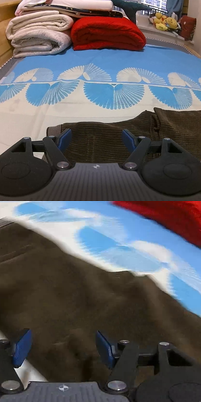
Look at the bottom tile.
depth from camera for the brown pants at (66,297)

approx. 26.3 cm

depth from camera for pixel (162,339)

approx. 21.6 cm

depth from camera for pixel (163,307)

approx. 24.4 cm

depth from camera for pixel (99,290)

approx. 27.8 cm

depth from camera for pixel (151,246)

approx. 57.6 cm

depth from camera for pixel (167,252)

approx. 58.5 cm

